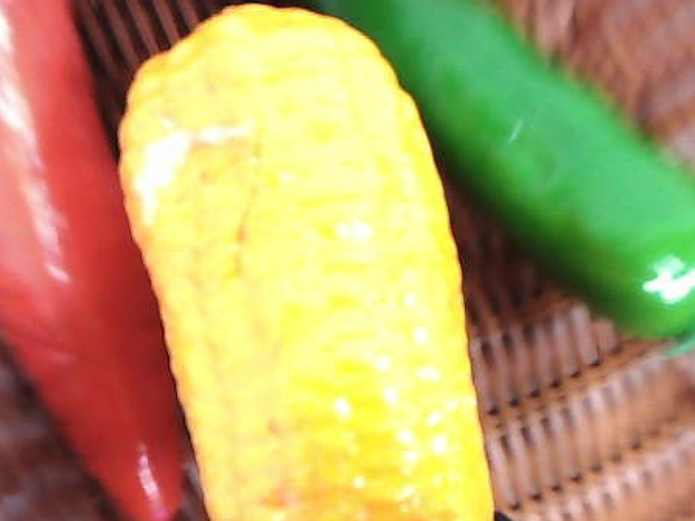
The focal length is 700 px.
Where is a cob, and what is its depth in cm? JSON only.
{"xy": [328, 380], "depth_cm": 8.0}
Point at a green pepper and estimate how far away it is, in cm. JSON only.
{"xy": [560, 164], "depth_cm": 13.5}
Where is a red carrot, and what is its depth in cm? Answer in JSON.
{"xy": [34, 257], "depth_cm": 12.9}
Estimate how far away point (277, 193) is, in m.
0.08
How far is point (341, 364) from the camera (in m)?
0.08
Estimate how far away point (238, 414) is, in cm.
8.4
